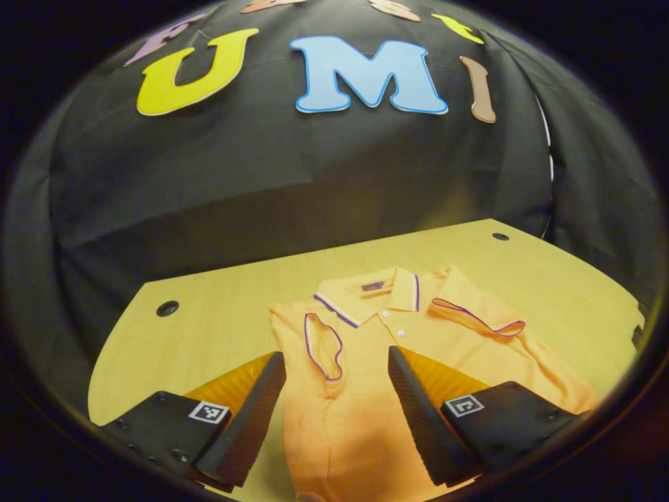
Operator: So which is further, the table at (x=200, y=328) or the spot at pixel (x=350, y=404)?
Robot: table at (x=200, y=328)
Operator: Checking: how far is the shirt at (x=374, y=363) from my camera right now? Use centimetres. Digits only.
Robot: 23
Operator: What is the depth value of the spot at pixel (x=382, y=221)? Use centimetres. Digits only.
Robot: 57
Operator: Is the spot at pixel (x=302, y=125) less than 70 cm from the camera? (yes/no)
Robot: Yes
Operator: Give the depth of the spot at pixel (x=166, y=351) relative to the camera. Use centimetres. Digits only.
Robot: 24
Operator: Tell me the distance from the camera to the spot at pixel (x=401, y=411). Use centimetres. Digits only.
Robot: 16
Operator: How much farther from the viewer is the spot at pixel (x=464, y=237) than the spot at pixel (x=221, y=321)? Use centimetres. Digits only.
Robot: 25
